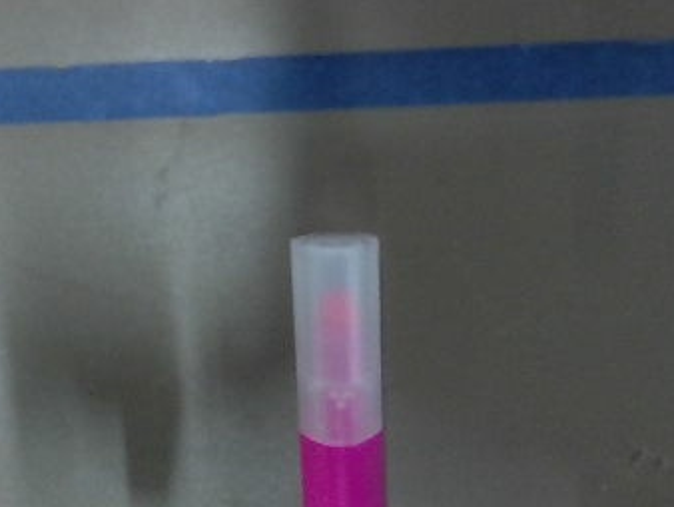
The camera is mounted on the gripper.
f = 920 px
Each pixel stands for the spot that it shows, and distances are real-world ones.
<question>Measure how far the spot at (26,298) and the spot at (144,344) are from each other.</question>
<answer>Around 2.2 cm, point to point.</answer>
<question>I want to know how far the spot at (158,492) is from the camera.</question>
<answer>Maybe 17.2 cm.</answer>
<question>How far away does the spot at (26,298) sit from the point where this was shot?</question>
<answer>Close to 16.3 cm.</answer>
<question>Find the depth of the spot at (248,444).</question>
<answer>The depth is 17.0 cm.</answer>
<question>At what distance from the camera does the spot at (134,338) appear?</question>
<answer>Depth: 16.5 cm.</answer>
<question>How far off is the spot at (158,492) from the spot at (134,338)?</question>
<answer>approx 3.0 cm</answer>
